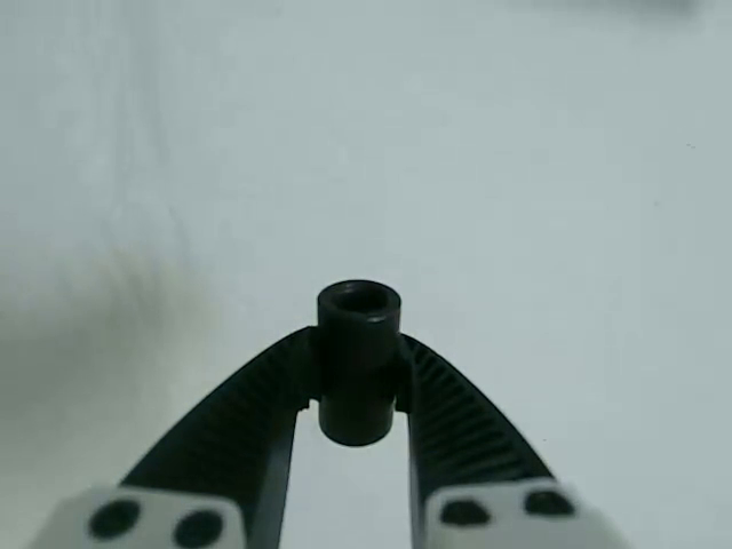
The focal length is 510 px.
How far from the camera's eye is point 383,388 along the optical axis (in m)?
0.13

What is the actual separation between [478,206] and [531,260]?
35 millimetres

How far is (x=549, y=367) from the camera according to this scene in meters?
0.23

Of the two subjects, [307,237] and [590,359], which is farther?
[590,359]

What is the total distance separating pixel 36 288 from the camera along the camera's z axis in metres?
0.17

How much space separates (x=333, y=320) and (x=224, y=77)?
0.442 feet

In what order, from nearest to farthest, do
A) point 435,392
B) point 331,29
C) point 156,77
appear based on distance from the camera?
point 435,392 → point 156,77 → point 331,29

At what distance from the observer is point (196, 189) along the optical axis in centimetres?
19.6

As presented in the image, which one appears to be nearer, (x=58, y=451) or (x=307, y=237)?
(x=58, y=451)

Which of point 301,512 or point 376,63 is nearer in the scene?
point 301,512

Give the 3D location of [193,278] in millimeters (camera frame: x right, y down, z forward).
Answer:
(-67, 1, 191)

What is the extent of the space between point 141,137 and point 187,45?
4.3 cm

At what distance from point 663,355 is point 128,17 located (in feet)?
0.90

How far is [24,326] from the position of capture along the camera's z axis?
17.3cm

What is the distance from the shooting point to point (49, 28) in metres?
0.19

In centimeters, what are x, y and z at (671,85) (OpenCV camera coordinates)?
(16.0, -10.2, 27.9)

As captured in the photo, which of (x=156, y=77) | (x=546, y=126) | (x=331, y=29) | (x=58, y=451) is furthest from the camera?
(x=546, y=126)

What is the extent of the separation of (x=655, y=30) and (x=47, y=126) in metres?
0.30

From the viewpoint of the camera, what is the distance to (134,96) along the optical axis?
0.639 feet

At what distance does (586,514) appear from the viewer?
2.96 inches

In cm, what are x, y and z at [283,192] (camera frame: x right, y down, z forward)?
(-3.7, -3.3, 20.6)

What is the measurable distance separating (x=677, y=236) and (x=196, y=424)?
25.4cm

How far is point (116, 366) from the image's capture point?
7.04 inches
